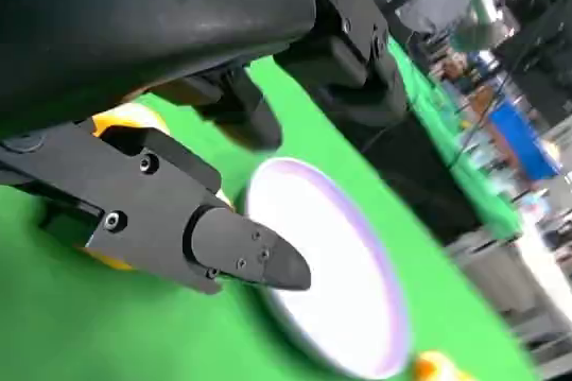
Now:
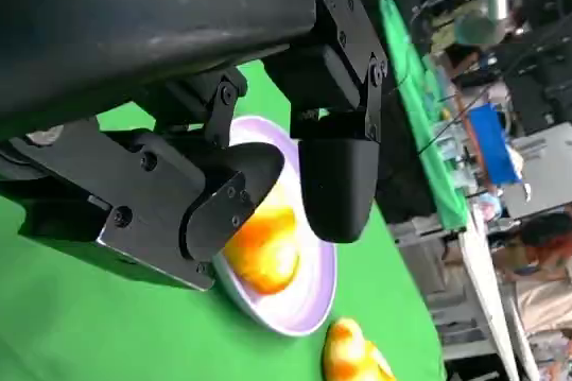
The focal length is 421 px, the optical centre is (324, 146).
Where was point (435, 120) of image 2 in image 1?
[457, 131]
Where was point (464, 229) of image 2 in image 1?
[517, 236]
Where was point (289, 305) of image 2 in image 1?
[363, 347]
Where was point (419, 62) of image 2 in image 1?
[425, 79]
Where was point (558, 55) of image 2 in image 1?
[560, 41]
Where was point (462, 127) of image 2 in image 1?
[486, 132]
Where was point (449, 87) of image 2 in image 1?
[461, 98]
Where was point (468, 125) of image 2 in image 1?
[492, 128]
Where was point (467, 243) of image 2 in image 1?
[524, 249]
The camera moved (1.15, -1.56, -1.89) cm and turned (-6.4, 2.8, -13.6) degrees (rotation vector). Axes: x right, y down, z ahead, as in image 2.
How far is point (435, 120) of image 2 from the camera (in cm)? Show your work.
Same point in image 1: (457, 131)
Lens distortion: small
Corrected for the turn = (457, 131) rotated by (6.4, -2.8, 13.6) degrees = (441, 114)
Shift in x = 441 - 435 = 6 px, too small to triangulate
Depth by eye ≈ 129.0 cm
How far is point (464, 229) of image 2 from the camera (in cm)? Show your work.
Same point in image 1: (517, 236)
Lens distortion: small
Corrected for the turn = (517, 236) rotated by (6.4, -2.8, 13.6) degrees = (469, 225)
Shift in x = 469 - 464 = 5 px, too small to triangulate
Depth by eye ≈ 120.4 cm
